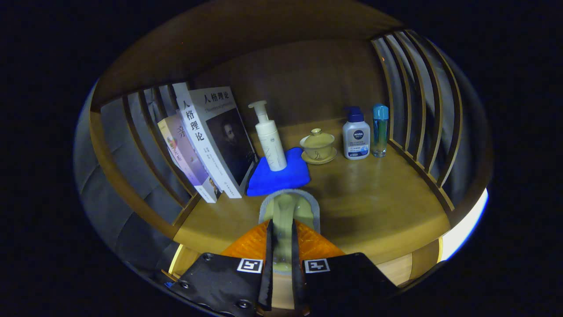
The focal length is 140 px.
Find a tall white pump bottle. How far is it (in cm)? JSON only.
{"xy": [270, 138], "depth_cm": 30.0}
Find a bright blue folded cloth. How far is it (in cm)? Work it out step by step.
Position in the image: (279, 176)
Endpoints: (248, 182), (306, 164)
Size in pixels = √((306 - 248)² + (182 - 164)²) = 61 px
Actual size ≈ 13.5 cm
Distance = focal length · actual size / size in pixels = 140 · 13.5 / 61 = 31.0 cm
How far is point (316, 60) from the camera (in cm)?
25.9
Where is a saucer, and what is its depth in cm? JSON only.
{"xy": [314, 162], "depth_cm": 32.7}
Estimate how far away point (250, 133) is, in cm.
40.1
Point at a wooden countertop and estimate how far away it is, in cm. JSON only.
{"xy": [374, 202], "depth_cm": 20.3}
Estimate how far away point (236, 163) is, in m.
0.307
